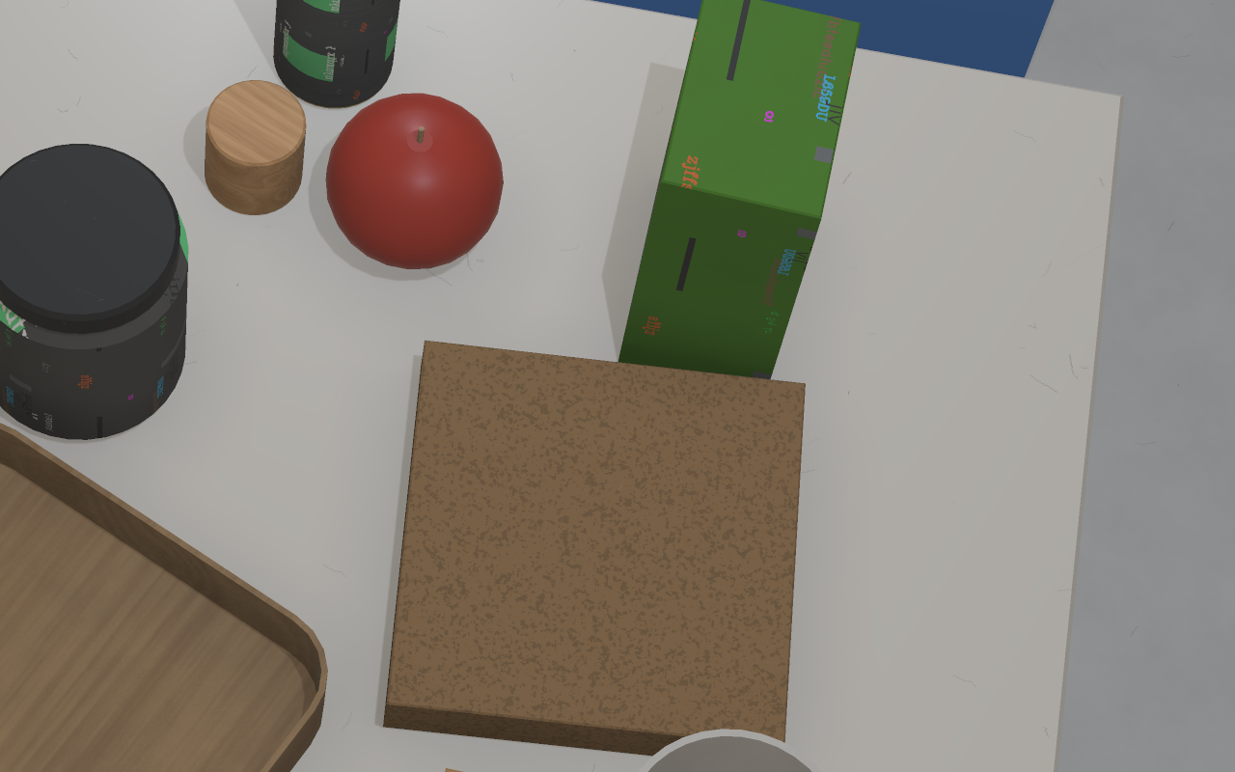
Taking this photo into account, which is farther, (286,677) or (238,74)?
(238,74)

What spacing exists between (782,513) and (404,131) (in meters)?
0.226

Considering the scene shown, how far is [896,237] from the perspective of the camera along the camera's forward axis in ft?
5.950

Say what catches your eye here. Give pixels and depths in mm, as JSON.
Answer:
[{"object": "cylinder", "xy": [255, 147], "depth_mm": 1747}, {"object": "jar", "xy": [89, 291], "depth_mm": 1636}]

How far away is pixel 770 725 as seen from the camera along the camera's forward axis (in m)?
1.675

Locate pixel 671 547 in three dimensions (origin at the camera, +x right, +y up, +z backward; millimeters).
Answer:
(22, -67, -1706)

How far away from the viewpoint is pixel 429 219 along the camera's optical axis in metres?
1.728

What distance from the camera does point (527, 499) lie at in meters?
1.709

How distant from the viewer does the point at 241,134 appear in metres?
1.749

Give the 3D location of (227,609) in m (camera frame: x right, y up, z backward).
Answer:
(-0.161, -0.092, -1.696)

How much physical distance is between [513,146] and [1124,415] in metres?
0.940

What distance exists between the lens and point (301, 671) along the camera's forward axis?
1.689 metres

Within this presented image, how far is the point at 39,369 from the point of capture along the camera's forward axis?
1667 millimetres

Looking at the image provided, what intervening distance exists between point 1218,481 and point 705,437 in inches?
38.88

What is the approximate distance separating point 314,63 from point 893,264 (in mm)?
269

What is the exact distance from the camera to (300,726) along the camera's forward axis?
64.64 inches

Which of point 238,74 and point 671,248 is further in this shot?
point 238,74
